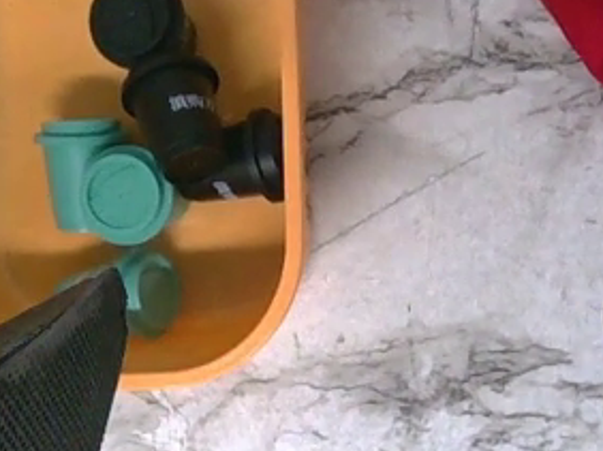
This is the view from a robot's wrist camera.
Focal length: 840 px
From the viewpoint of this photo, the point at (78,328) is 13 centimetres away.
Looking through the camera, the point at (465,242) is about 33 centimetres away.
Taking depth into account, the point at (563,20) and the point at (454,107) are 5 centimetres apart.
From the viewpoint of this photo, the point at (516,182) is 32 centimetres away.
